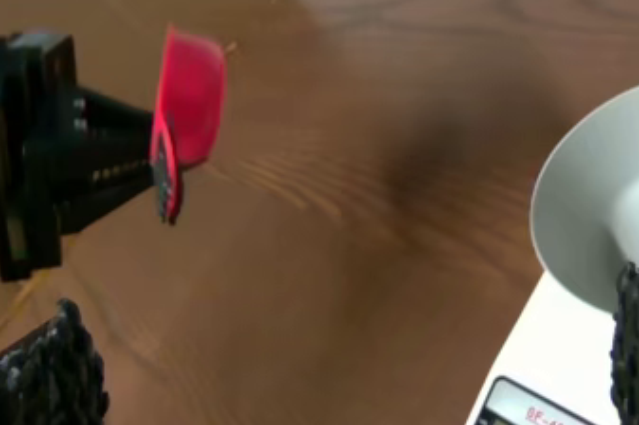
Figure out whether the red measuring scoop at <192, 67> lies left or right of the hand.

left

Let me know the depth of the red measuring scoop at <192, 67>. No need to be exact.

28 centimetres

